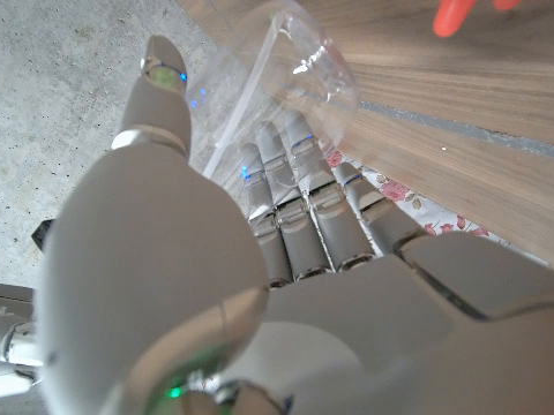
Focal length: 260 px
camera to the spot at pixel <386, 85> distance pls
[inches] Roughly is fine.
About 11 in from the camera.

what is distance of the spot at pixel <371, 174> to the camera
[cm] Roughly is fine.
About 64 cm.

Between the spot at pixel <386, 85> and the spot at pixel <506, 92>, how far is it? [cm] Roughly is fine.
The distance is about 12 cm.

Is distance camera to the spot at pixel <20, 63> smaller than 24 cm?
Nope

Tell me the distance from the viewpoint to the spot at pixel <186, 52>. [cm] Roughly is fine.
The depth is 65 cm.

